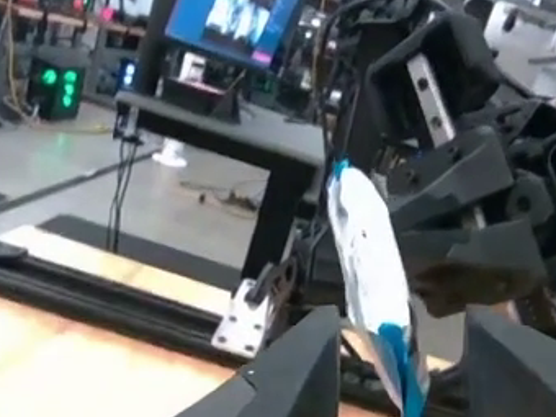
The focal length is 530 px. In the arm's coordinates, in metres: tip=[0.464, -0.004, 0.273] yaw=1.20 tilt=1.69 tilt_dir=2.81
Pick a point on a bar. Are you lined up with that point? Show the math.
Bar: pixel (372, 283)
Spot straight below the gripper: (400, 337)
Offset right in the picture ≈ -0.008 m
Offset up in the picture ≈ 0.010 m
Picture right, in the arm's axes = (cos(yaw), sin(yaw)) = (cos(1.20), sin(1.20)) = (0.362, 0.932)
Picture up, in the arm's axes = (-sin(yaw), cos(yaw)) = (-0.932, 0.362)
Move = offset right · picture right + offset up · picture up = -0.008 · (0.362, 0.932) + 0.010 · (-0.932, 0.362) = (-0.012, -0.004) m
Target = tip + move = (0.464, -0.004) + (-0.012, -0.004) = (0.452, -0.008) m
Length of the move = √((-0.012)² + (-0.004)²) = 0.013 m
Lined up (within 0.02 m)? 0.013 < 0.02, so yes
